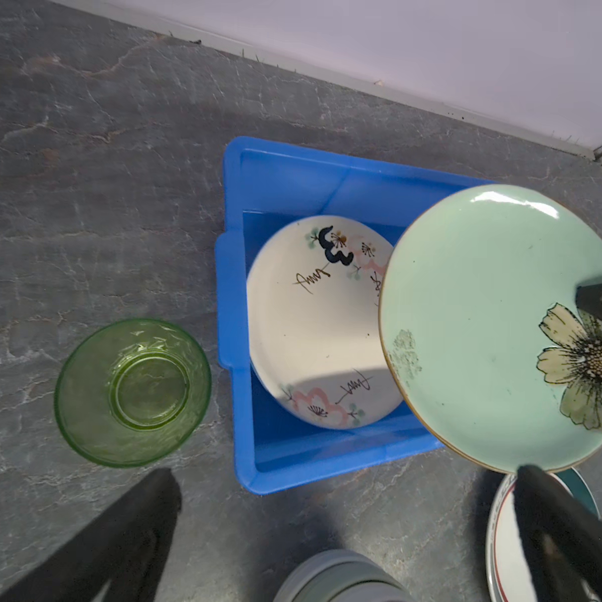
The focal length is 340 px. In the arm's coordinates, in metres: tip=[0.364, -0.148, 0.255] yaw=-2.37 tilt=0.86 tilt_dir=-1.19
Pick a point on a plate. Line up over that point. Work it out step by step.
Plate: at (314, 279)
Where the gripper would land: (245, 448)
Gap right in the image ≈ 0.070 m
Gap up in the image ≈ 0.142 m
Image right, in the arm's axes = (cos(yaw), sin(yaw)) = (cos(-2.37), sin(-2.37)) = (-0.717, -0.697)
Image up, in the arm's axes = (-sin(yaw), cos(yaw)) = (0.697, -0.717)
Move = gap right · image right + gap up · image up = 0.070 · (-0.717, -0.697) + 0.142 · (0.697, -0.717) = (0.049, -0.151) m
New position = tip + move = (0.364, -0.148) + (0.049, -0.151) = (0.413, -0.299) m
Length of the move = √(0.049² + (-0.151)²) = 0.159 m
Lined up already (within 0.02 m)? 0.159 ≥ 0.02, so no
